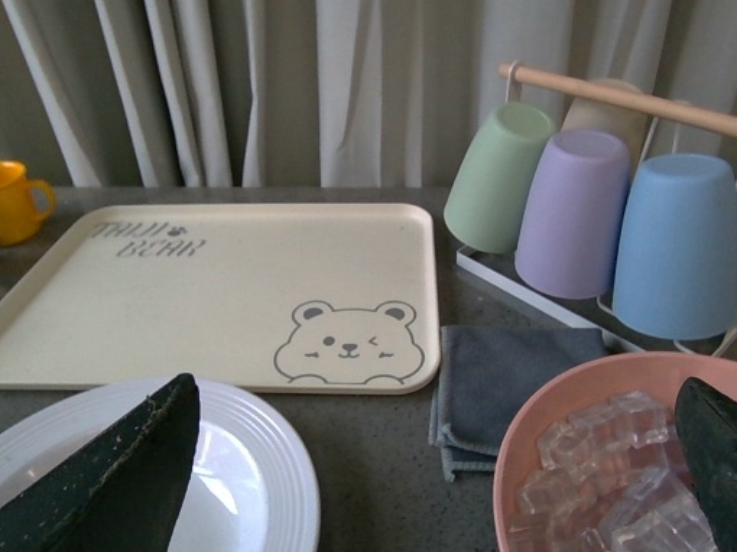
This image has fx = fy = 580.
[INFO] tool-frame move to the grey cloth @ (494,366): 6.6 cm to the right; 20.0 cm down; 24.5 cm forward
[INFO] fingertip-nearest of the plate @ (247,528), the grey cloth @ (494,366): the plate
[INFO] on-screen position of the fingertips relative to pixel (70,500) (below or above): above
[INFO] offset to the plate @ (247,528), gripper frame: 8.8 cm to the left; 21.8 cm down; 12.7 cm forward
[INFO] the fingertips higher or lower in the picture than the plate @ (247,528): higher
